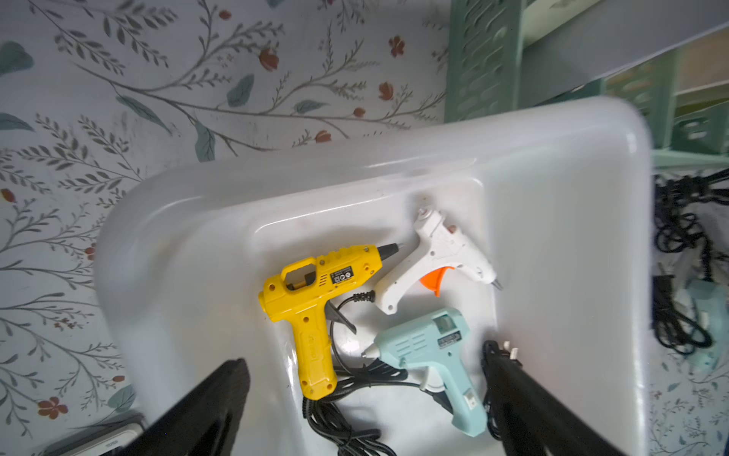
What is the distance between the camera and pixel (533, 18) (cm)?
Close to 18.1 centimeters.
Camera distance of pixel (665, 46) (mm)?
It's about 135 millimeters away.
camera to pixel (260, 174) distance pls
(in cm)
Somewhere near 11.3 centimeters.
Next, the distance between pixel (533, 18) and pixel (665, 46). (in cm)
~7.8 centimeters
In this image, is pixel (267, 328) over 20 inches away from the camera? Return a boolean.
false
